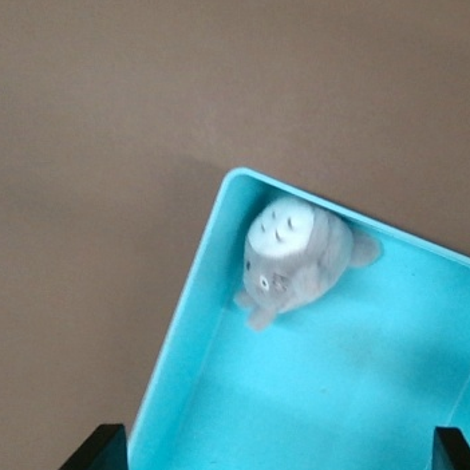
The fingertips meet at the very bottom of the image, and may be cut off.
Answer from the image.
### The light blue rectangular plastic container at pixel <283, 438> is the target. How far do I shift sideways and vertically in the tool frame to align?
To center the light blue rectangular plastic container at pixel <283, 438> on the tool axis, the gripper moves 17 mm to the left and 127 mm down.

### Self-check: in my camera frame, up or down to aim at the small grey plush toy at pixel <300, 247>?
Move up in the image.

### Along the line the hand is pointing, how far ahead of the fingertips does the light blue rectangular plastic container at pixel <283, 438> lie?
The light blue rectangular plastic container at pixel <283, 438> is 298 mm ahead.

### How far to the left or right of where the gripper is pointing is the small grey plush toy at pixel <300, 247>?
Roughly 2 mm to the right.

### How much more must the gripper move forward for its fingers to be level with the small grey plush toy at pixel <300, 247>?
205 mm or so.

